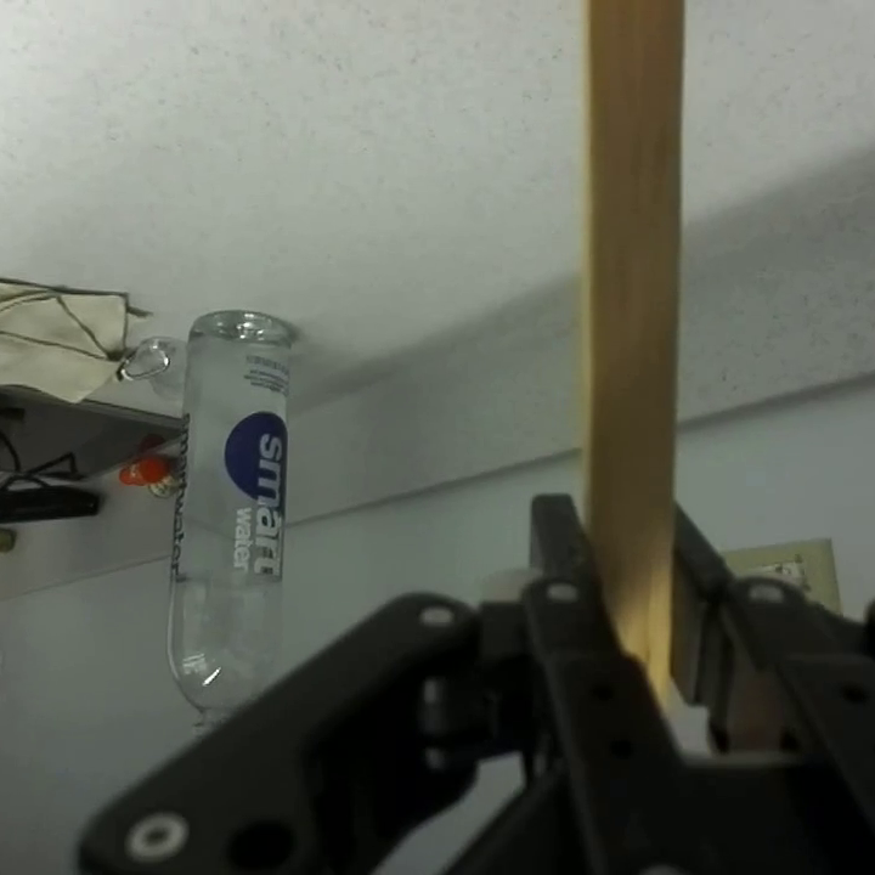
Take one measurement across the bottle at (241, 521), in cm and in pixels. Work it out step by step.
Actual size ≈ 6.9 cm
Edges: (175, 518), (283, 523)
Size in the image = √((283 − 175)² + (523 − 518)²) = 108 px
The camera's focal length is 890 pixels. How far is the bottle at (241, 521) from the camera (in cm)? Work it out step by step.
Distance from the camera = focal length × actual size ÷ size in the image = 890 × 6.9 ÷ 108 = 56.9 cm
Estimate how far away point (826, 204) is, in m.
0.47
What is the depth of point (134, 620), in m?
1.04
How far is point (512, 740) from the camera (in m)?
0.12
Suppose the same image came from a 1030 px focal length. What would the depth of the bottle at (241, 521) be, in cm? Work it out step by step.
Distance from the camera = focal length × actual size ÷ size in the image = 1030 × 6.9 ÷ 108 = 65.8 cm
